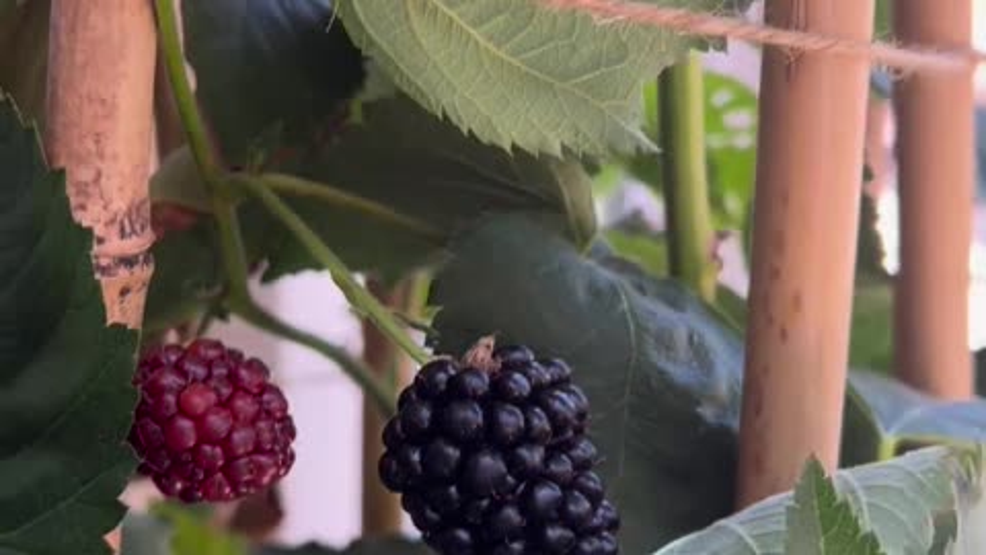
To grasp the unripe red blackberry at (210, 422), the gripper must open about 0.8 inches.
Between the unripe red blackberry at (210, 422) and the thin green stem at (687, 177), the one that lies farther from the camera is the thin green stem.
